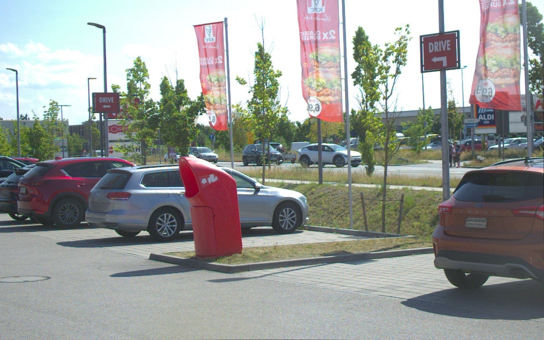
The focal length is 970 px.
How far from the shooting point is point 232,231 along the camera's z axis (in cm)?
1411

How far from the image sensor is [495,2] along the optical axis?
23.3 m

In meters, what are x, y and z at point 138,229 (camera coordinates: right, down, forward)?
(-2.48, 1.17, 18.31)

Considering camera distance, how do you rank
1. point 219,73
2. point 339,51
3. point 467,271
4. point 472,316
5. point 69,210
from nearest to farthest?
point 472,316
point 467,271
point 69,210
point 339,51
point 219,73

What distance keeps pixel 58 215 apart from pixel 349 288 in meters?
12.2

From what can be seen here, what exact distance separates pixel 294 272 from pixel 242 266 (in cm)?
75

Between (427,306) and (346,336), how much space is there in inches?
79.1

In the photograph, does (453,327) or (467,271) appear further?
(467,271)

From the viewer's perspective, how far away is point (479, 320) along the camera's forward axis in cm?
917

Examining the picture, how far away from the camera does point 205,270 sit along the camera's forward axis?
45.7 ft

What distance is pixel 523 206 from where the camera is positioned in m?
9.89

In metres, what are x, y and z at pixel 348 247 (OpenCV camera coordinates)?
(1.28, 1.31, 15.86)

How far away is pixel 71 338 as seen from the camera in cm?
854

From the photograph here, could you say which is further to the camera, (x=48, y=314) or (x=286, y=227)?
(x=286, y=227)

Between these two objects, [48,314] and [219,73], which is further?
[219,73]

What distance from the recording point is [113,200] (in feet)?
60.2

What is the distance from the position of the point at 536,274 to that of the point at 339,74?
19.7 meters

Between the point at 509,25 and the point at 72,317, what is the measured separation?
15928 millimetres

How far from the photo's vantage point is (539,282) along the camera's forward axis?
9.70 meters

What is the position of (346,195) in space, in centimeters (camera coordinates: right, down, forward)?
(266, 100, 3395)

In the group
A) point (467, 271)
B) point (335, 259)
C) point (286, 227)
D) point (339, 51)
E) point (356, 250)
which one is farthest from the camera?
point (339, 51)

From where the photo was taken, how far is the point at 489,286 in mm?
11045

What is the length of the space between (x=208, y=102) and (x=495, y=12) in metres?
16.7
